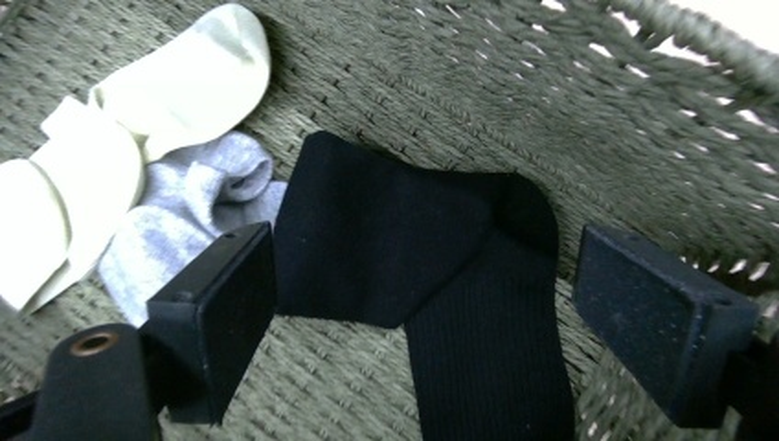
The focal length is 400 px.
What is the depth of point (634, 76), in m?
0.102
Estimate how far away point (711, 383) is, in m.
0.066
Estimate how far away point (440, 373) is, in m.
0.188
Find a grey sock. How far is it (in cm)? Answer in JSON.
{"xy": [212, 193], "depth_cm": 16.3}
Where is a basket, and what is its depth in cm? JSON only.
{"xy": [520, 87], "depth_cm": 14.1}
